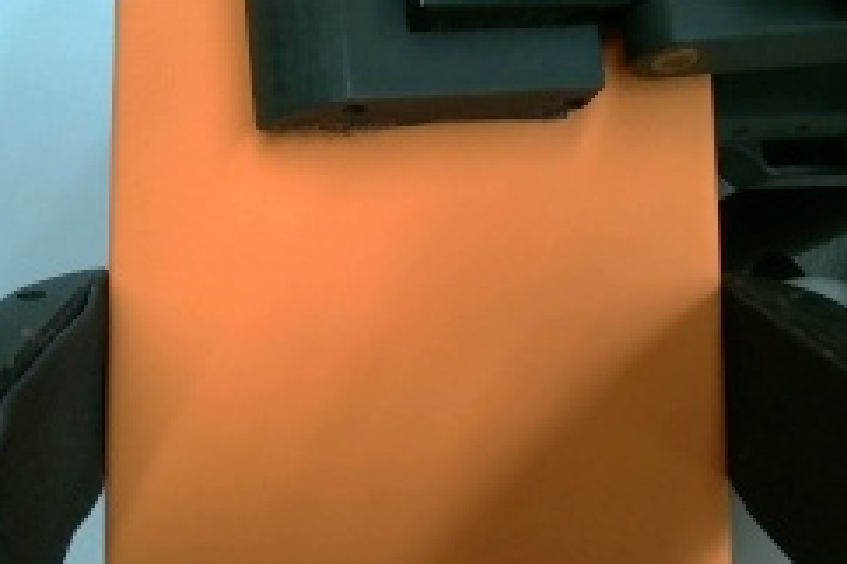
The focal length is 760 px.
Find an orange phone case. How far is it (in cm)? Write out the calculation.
Location: (418, 544)
Endpoints: (113, 315), (715, 315)
Size in the image = 715 - 113 = 602 px
Physical size ≈ 6.9 cm
Distance = focal length × physical size / size in the image = 760 × 6.9 / 602 = 8.7 cm
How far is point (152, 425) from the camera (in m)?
0.084
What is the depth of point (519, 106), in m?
0.083
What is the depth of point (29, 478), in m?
0.073
